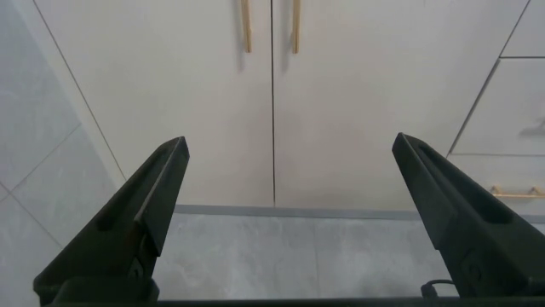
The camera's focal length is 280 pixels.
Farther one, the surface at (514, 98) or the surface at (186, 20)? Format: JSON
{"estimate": "surface at (514, 98)"}
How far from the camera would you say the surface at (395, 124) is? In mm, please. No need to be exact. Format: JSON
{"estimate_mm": 585}
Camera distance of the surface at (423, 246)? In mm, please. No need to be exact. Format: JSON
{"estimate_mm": 796}
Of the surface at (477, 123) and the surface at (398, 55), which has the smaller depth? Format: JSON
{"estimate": "surface at (398, 55)"}
